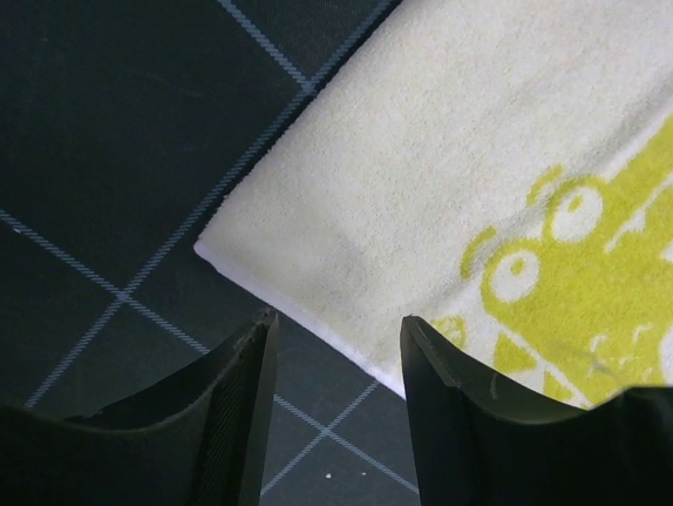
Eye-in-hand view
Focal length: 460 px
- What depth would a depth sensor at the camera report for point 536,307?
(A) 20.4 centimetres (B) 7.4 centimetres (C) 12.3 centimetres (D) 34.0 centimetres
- A
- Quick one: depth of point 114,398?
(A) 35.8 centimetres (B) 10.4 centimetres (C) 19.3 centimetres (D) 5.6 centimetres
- C
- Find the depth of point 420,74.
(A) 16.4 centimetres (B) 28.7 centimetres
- A
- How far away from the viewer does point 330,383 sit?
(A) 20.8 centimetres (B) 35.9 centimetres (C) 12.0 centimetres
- A
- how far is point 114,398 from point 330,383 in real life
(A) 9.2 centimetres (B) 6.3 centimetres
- A
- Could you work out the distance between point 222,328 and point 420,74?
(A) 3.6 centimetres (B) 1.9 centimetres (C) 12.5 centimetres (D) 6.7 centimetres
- C
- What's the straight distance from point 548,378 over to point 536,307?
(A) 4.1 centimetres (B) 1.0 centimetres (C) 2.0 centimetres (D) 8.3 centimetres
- A
